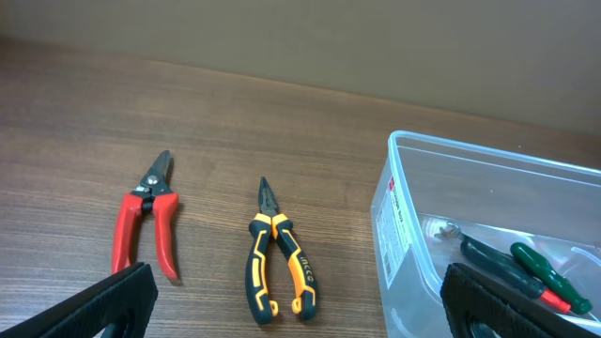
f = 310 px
The correct sideways move for the gripper to avoid the screwdriver at x=529, y=258 is to the left.
The gripper lines up with the container at x=516, y=197 by moving to the right.
The vertical direction in the picture that takes the screwdriver at x=529, y=258 to the container at x=516, y=197 is up.
